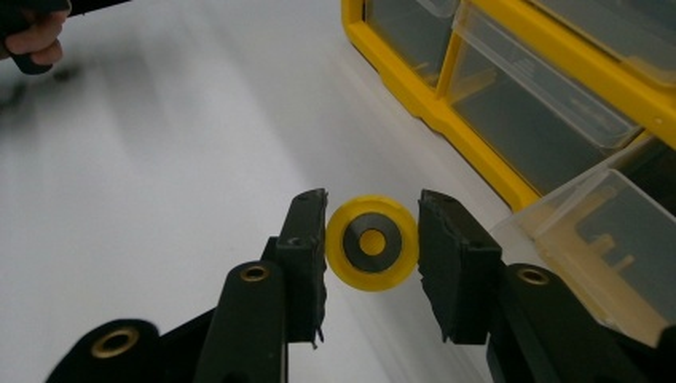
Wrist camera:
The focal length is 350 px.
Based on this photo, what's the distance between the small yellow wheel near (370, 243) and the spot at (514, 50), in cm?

15.8cm

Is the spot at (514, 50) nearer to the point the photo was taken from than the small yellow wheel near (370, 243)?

no

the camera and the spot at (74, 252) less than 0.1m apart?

no

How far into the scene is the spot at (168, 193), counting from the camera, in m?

0.266m

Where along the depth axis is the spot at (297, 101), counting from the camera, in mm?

313mm

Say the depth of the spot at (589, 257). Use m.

0.185m

